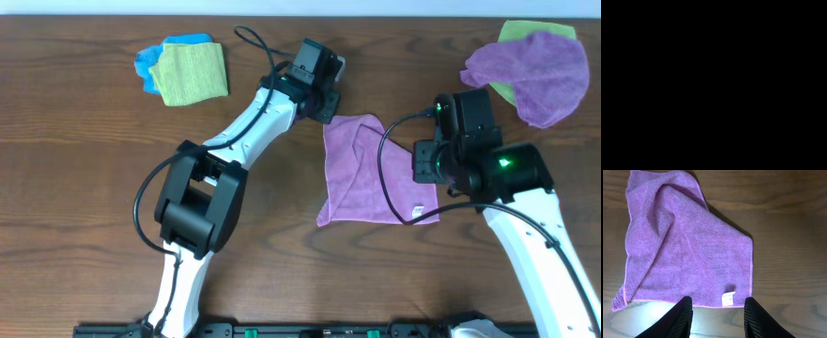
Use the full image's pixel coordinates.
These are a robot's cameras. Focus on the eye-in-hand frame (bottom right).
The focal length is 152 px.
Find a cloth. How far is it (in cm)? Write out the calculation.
Pixel: (687, 249)
Edges: (625, 240), (752, 242)
Size in pixels = √((752 − 625)² + (242 − 240)²) = 127 px
Real size ≈ 22.9 cm
Distance = focal length × real size / size in pixels = 152 × 22.9 / 127 = 27.4 cm
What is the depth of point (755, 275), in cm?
29.5
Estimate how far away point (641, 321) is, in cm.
29.2
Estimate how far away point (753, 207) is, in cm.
29.4
